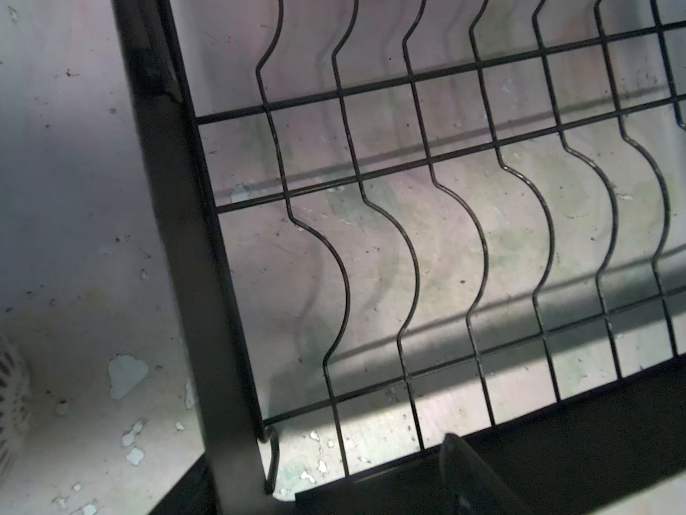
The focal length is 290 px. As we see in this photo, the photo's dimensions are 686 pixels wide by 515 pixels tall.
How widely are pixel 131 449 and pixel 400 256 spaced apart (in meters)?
0.164

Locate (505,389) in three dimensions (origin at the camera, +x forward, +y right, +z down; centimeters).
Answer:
(16.0, 9.1, 6.9)

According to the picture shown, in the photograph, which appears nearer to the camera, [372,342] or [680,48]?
[372,342]

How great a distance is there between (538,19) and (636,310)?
16.6 cm

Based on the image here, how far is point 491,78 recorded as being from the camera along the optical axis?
171 mm

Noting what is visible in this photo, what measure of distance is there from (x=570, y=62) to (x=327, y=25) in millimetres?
140

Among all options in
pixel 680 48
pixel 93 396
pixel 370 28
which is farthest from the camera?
pixel 680 48

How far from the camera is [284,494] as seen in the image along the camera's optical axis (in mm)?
140

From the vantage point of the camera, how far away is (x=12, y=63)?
0.477ft

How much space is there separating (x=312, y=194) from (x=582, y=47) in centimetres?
17.7

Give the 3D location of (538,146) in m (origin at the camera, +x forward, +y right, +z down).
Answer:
(0.172, 0.110, -0.057)

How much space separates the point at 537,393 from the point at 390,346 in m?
0.090

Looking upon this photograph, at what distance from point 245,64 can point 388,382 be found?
173 mm

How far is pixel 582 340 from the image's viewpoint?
0.168 metres

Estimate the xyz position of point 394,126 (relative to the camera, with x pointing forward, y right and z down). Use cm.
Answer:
(16.0, 2.7, -6.4)

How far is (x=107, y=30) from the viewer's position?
0.503 feet

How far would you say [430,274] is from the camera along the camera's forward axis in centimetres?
15.8

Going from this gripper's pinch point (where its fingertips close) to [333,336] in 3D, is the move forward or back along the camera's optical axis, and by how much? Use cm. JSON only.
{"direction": "forward", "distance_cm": 6.1}

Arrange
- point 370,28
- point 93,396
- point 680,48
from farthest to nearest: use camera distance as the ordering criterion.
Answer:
1. point 680,48
2. point 370,28
3. point 93,396

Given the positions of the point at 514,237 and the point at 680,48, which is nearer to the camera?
the point at 514,237

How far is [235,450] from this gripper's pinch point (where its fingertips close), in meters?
0.034

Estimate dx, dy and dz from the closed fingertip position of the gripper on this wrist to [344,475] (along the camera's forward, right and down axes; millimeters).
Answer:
(56, 5, 50)

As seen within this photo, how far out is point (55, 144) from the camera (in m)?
0.144

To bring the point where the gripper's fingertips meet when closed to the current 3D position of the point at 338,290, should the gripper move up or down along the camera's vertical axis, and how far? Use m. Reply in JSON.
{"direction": "up", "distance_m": 0.041}

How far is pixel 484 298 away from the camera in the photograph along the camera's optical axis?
0.161 metres

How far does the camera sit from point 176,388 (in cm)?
13.9

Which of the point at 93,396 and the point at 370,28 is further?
the point at 370,28
